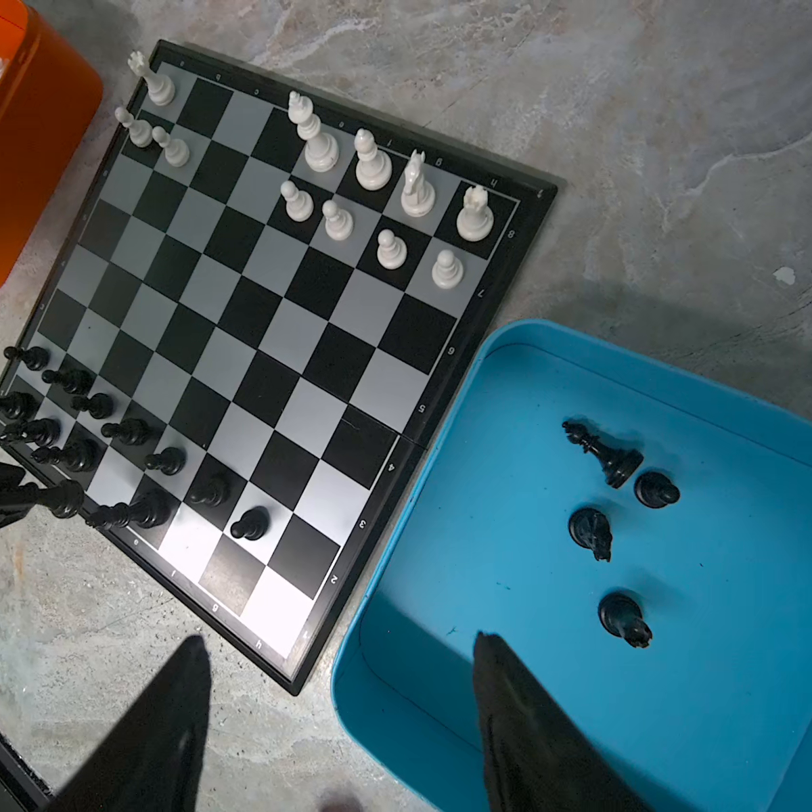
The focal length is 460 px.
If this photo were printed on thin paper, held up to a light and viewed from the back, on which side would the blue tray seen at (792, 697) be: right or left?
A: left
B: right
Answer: A
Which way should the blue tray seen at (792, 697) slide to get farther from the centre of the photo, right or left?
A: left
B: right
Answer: B
